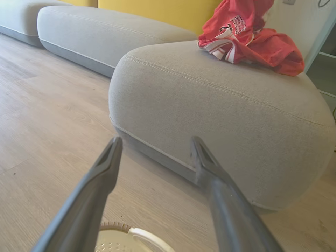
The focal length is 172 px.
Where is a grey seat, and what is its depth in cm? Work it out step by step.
Position in the image: (219, 116)
Opposite edges: (112, 76), (330, 158)
Apparent size = sqrt((330 - 112)^2 + (158 - 76)^2) = 233 px
Actual size ≈ 53.8 cm
Distance from the camera = focal length * actual size / apparent size = 172 * 53.8 / 233 = 39.7 cm
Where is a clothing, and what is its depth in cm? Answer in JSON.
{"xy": [253, 42], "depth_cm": 41.2}
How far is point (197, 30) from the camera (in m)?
1.21
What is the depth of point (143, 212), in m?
0.46
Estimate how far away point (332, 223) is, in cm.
51.6
